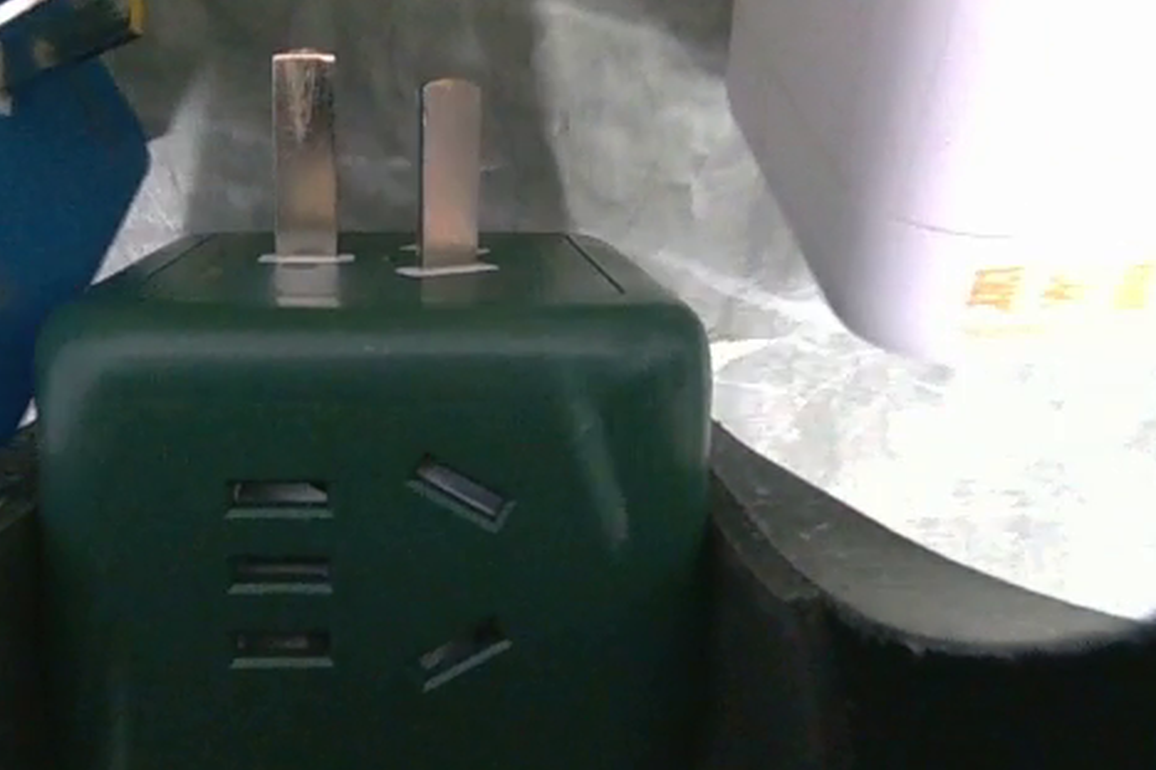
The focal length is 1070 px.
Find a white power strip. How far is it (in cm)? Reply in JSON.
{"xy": [1117, 58], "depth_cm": 7.3}
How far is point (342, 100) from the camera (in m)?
0.138
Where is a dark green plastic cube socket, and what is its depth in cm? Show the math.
Location: (375, 456)
Edges: (45, 537), (699, 537)
Size in pixels = 699 - 45 = 654 px
Actual size: about 5.4 cm
Depth = focal length * actual size / size in pixels = 1070 * 5.4 / 654 = 8.8 cm
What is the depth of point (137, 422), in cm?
8.6
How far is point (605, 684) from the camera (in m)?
0.090
